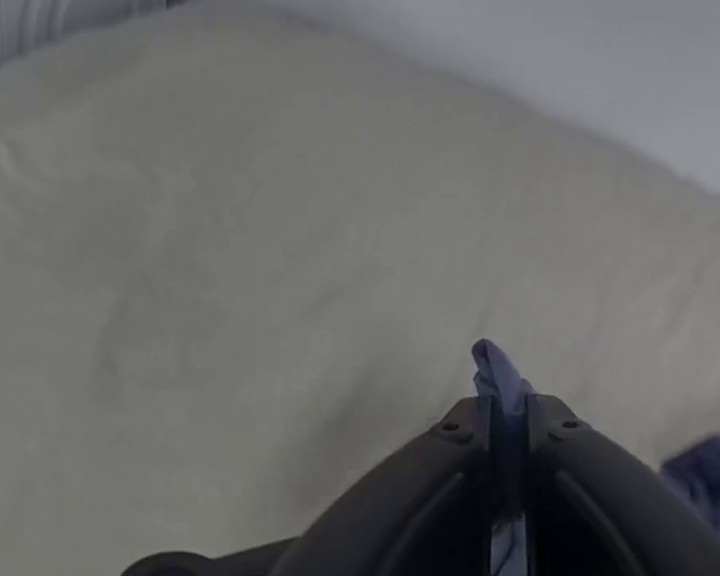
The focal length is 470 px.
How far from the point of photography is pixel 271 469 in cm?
33.6

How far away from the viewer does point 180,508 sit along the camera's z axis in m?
0.304

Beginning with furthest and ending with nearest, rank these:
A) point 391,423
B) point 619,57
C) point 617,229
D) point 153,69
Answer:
point 619,57, point 153,69, point 617,229, point 391,423

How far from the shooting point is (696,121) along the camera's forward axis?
0.853 m

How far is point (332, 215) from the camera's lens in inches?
21.07

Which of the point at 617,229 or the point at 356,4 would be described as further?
the point at 356,4

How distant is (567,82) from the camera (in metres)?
0.936

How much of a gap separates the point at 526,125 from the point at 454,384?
64.5cm

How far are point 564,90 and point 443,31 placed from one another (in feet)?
1.067

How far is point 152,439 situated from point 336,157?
0.422 meters

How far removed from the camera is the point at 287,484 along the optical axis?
0.330 m

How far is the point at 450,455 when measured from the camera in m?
0.090

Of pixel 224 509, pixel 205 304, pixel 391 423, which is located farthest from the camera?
pixel 205 304

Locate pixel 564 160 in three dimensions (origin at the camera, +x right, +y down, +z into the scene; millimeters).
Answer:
(365, -228, 764)

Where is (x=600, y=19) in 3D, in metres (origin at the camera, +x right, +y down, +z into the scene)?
(0.504, -0.593, 0.813)

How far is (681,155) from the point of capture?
0.920 meters

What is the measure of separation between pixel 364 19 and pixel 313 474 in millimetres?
1055

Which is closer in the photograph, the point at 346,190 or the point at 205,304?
the point at 205,304

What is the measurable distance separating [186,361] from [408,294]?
0.221m

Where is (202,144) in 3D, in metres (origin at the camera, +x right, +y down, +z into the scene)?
(-0.212, -0.174, 0.582)

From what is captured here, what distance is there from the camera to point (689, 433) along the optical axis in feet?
1.257

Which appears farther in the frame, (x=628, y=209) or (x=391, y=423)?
(x=628, y=209)

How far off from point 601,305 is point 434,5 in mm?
829
